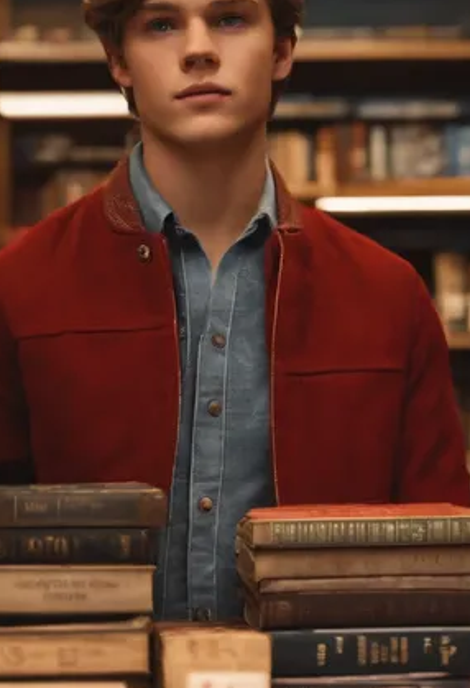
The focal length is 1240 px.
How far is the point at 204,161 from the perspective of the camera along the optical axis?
1414 mm

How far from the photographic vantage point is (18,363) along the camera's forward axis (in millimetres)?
1453

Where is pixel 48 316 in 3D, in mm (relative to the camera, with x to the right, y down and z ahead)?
(-217, -33, 1440)

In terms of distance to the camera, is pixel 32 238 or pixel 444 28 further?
pixel 444 28

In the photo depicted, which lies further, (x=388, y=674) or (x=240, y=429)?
(x=240, y=429)

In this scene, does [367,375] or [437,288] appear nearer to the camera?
[367,375]

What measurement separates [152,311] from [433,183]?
6.17 feet

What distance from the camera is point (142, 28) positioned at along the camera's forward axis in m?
1.36

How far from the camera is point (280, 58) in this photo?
4.93 ft

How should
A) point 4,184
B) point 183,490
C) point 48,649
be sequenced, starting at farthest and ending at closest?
1. point 4,184
2. point 183,490
3. point 48,649

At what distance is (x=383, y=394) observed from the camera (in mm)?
1481

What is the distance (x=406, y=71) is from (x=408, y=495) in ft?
6.74

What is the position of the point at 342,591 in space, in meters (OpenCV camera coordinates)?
(0.08, 0.17, 0.88)

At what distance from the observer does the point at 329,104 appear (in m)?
3.27

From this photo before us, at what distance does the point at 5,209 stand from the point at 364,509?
233 cm

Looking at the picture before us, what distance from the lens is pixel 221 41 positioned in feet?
4.32

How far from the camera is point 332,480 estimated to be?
4.72 feet

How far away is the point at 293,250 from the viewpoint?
1486 millimetres

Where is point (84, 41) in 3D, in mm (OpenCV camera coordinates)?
(-384, -772, 3149)

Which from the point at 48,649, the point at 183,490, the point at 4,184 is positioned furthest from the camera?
the point at 4,184

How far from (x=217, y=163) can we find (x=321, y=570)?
2.14 ft

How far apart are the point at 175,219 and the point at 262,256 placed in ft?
0.37

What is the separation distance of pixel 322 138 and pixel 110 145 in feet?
1.92
